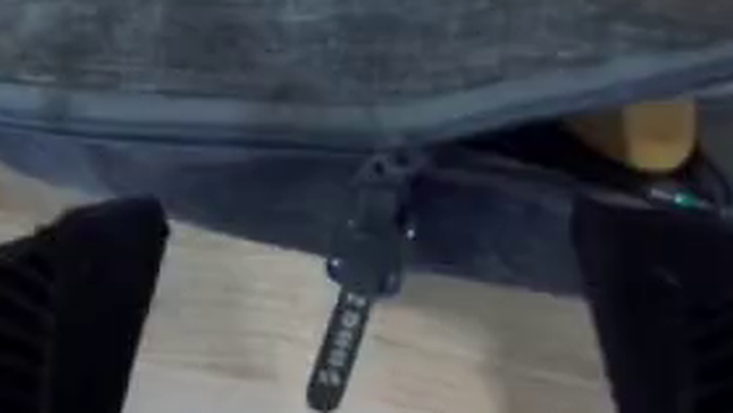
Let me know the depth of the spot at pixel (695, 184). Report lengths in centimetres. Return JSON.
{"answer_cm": 24.2}

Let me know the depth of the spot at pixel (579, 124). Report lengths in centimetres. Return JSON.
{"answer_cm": 23.7}

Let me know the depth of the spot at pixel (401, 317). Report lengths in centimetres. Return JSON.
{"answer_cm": 30.0}

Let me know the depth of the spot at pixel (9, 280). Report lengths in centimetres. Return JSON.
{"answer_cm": 15.5}

